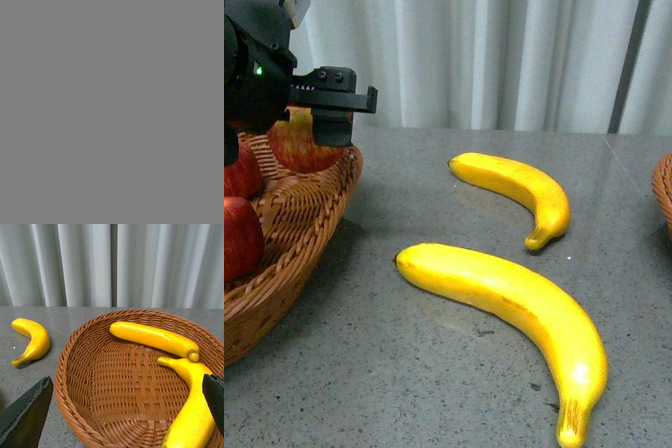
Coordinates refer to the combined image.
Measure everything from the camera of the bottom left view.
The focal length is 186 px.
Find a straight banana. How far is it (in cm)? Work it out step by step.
Location: (153, 338)
Endpoints: (112, 324), (198, 352)
Size in the image = √((198 − 112)² + (352 − 324)²) = 90 px
Actual size ≈ 17.7 cm
Distance from the camera = focal length × actual size ÷ size in the image = 186 × 17.7 ÷ 90 = 36.6 cm
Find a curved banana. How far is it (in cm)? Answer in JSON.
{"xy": [191, 411], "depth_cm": 21.6}
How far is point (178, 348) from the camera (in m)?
0.333
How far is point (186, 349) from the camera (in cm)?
31.9
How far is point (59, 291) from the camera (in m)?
0.667
